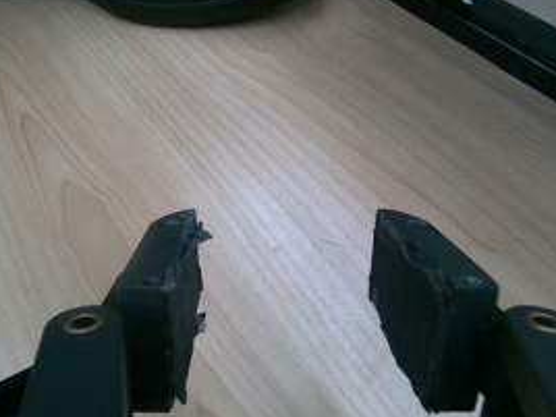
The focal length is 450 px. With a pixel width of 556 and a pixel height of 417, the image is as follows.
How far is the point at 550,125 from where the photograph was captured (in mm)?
218

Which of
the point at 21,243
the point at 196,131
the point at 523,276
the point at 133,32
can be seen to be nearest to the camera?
the point at 523,276

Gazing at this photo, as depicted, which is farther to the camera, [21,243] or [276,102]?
[276,102]

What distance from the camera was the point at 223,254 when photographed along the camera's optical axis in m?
0.192

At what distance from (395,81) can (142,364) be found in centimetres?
20.7

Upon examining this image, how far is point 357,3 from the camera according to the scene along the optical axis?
0.274 m

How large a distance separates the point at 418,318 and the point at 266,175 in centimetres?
13.9

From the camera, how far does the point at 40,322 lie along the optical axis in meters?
0.180

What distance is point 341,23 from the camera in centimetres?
26.5

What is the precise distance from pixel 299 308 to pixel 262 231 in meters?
0.038

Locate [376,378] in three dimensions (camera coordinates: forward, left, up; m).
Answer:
(0.162, -0.035, -0.061)

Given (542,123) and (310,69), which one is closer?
(542,123)

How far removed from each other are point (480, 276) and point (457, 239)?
0.400ft

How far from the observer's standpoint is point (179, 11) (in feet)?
0.849

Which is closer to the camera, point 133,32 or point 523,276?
point 523,276

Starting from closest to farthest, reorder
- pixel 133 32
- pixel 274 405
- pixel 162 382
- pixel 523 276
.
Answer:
pixel 162 382 < pixel 274 405 < pixel 523 276 < pixel 133 32

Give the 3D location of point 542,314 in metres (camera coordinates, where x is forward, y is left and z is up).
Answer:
(0.071, -0.041, -0.016)

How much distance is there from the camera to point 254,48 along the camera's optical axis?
0.259m

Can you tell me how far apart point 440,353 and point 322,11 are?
0.793ft

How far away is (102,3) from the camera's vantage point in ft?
0.916

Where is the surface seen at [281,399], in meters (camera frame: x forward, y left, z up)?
(0.160, -0.001, -0.069)

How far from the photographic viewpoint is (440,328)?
0.074m

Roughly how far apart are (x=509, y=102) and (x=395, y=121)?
56 millimetres
